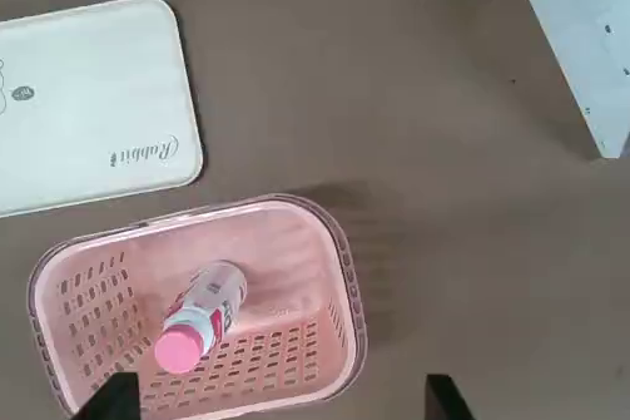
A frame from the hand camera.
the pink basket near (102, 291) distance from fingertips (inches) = 17.3
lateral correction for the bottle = left
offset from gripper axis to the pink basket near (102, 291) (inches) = left 9.0 / down 2.8
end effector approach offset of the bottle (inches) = 11.0
